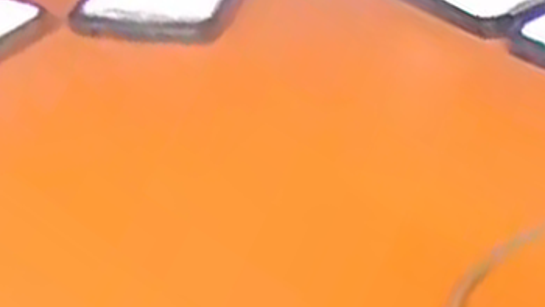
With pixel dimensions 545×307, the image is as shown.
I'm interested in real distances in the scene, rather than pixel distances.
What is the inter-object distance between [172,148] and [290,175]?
6.8 cm

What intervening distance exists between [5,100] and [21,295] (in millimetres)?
99

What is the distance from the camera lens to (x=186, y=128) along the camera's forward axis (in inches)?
25.45

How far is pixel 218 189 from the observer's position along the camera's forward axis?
0.656 m

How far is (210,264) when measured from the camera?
0.652m

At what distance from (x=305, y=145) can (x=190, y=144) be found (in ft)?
0.212

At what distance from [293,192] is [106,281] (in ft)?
0.370

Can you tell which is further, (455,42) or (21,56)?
(455,42)

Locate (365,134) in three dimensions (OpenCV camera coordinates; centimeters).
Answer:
(5.1, -1.0, 67.6)

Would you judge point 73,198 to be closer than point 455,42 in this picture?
Yes

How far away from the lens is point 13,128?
0.591m

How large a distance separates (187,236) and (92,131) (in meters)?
0.078

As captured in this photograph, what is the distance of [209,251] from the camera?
25.68 inches

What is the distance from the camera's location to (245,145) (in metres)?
0.660

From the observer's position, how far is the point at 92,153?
62.0 centimetres

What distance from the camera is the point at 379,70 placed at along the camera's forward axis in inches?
26.79

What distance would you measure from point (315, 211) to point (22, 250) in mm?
161

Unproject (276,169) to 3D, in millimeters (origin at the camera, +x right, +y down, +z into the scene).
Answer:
(2, 8, 664)

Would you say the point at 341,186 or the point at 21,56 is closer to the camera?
the point at 21,56

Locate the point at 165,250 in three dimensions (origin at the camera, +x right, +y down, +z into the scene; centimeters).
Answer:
(-5.6, 5.1, 64.3)

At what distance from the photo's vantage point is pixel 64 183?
2.010 ft
